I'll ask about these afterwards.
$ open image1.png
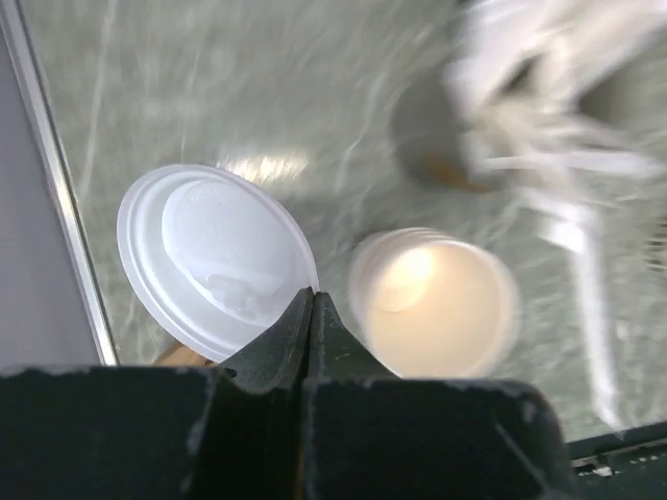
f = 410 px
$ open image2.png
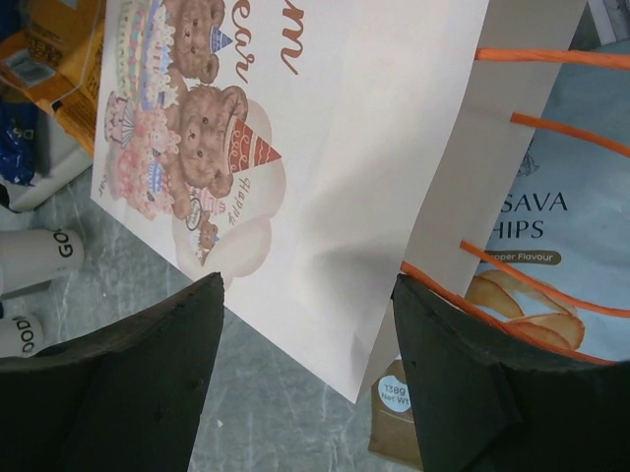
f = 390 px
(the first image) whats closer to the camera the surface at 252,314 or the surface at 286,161 The surface at 252,314.
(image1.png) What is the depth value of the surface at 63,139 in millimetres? Approximately 343 millimeters.
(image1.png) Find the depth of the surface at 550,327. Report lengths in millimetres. Approximately 417 millimeters.
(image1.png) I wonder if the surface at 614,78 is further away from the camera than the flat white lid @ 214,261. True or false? True.
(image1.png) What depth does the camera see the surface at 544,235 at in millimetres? Approximately 402 millimeters.
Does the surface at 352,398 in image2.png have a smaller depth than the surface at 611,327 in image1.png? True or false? True.
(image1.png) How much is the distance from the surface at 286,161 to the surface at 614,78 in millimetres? Approximately 323 millimeters.
